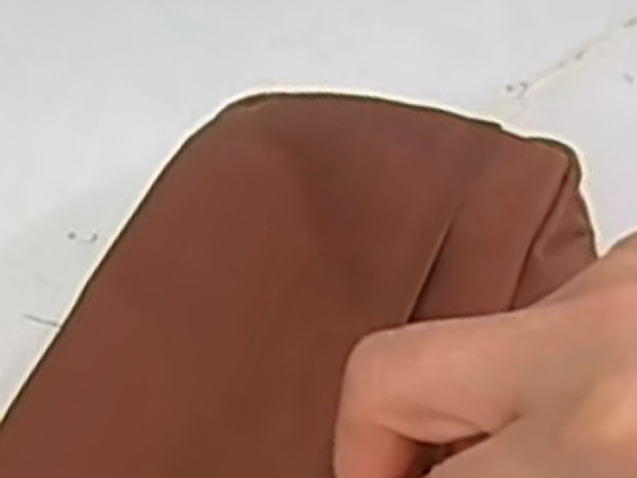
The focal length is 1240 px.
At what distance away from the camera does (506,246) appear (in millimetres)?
320

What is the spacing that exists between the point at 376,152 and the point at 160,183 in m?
0.064

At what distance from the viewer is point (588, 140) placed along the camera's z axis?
1.508 ft

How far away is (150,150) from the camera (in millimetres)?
473

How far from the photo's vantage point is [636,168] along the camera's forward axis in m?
0.445

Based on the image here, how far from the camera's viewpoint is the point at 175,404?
11.87 inches

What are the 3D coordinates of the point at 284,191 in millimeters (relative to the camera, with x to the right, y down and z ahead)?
(-10, -13, 348)

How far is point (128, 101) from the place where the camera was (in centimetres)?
49.9

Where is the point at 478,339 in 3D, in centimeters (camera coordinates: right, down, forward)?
(2.8, 1.8, 21.7)

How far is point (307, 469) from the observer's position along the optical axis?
274 millimetres

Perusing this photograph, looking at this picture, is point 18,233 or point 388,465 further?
point 18,233

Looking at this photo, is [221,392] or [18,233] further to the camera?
[18,233]

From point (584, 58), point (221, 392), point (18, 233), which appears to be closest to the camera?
point (221, 392)

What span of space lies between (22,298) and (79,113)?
0.105 meters

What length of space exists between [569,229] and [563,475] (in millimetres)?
143

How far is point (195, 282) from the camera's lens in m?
0.332

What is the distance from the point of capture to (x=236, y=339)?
0.314m

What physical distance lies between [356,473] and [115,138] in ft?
0.884

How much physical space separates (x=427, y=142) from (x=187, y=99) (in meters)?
0.161

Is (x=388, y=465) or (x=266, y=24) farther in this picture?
(x=266, y=24)

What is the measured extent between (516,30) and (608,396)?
1.128 feet

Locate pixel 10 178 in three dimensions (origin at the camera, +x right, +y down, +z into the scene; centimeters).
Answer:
(-11.6, -2.3, 47.3)

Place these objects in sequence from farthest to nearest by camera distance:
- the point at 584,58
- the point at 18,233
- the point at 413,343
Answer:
1. the point at 584,58
2. the point at 18,233
3. the point at 413,343
